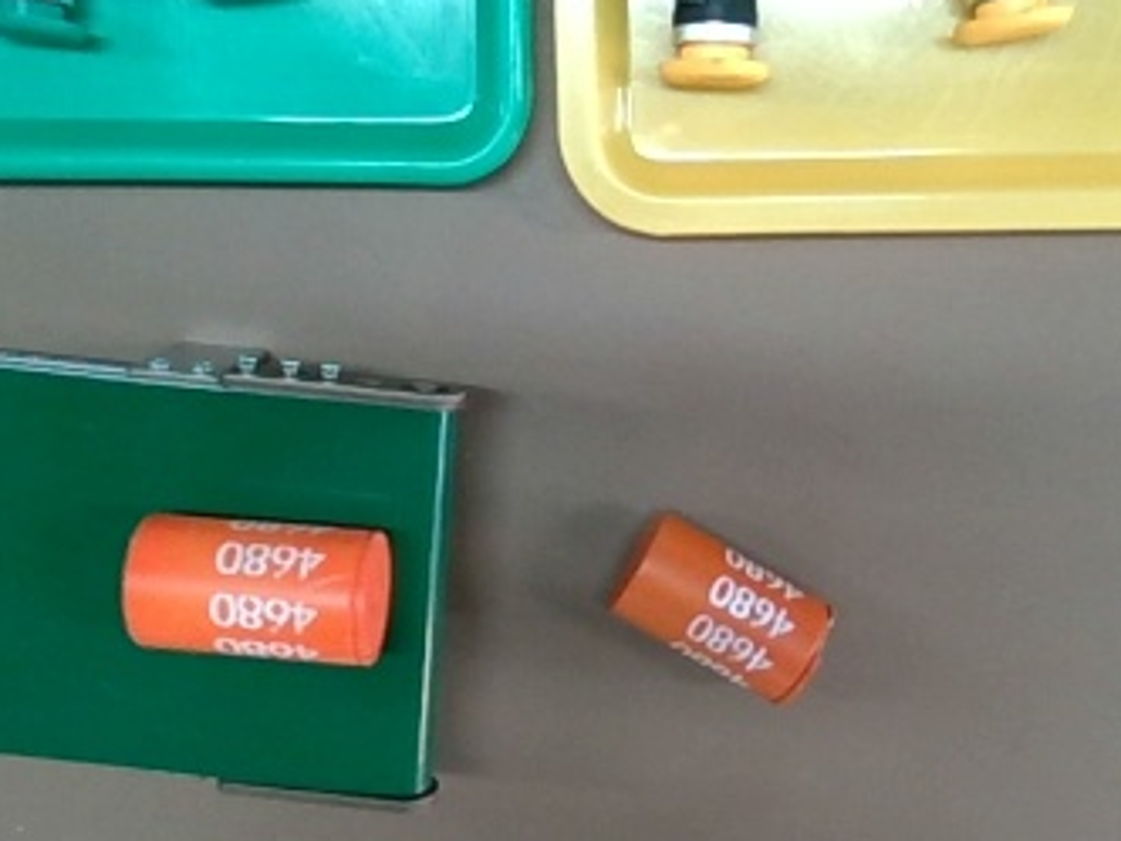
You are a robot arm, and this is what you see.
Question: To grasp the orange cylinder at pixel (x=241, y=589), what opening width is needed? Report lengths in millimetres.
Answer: 48 millimetres

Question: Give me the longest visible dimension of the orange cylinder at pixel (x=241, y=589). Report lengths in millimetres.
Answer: 90 millimetres

